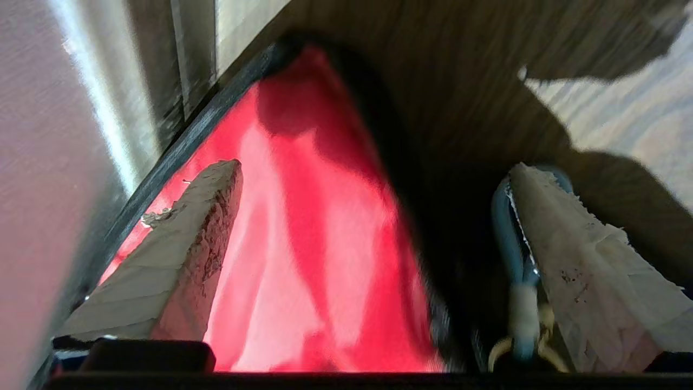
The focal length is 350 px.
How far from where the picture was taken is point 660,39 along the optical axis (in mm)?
136

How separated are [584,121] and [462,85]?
0.061 m

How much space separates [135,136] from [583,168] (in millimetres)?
250

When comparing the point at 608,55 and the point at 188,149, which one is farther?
the point at 188,149

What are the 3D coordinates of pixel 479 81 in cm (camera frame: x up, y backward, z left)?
(5.7, -17.2, -6.4)

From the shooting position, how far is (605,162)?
0.182 metres

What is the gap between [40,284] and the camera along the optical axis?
188 mm

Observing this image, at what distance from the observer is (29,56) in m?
0.124

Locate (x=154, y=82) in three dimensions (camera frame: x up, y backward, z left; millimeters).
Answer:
(61, -184, 103)

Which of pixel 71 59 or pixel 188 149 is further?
pixel 188 149

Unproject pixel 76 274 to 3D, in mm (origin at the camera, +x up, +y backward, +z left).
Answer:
(-49, -217, 170)

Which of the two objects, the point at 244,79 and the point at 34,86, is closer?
the point at 34,86

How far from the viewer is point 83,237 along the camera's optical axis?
0.204 m

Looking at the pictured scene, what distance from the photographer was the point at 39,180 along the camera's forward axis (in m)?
0.154

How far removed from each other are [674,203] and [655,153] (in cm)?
3.9

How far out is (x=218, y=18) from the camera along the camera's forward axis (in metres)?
0.193

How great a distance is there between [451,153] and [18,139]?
201mm

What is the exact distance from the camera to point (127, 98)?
0.574 feet

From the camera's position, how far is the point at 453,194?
0.220 meters

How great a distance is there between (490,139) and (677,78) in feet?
0.253

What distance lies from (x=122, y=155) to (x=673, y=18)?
0.869 feet
